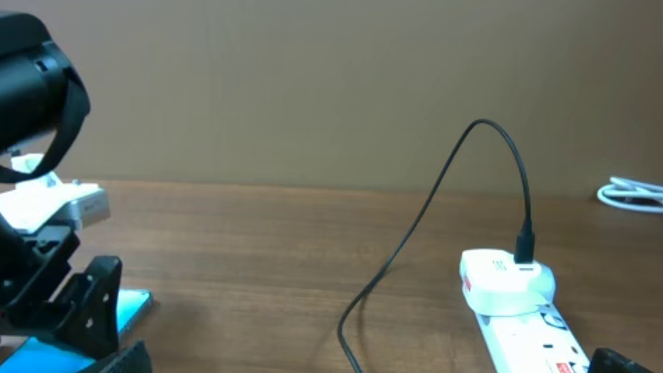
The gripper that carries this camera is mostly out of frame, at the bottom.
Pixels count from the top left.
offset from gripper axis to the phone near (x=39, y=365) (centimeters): left by 24.0; down by 17.1
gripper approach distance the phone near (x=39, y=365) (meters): 0.174
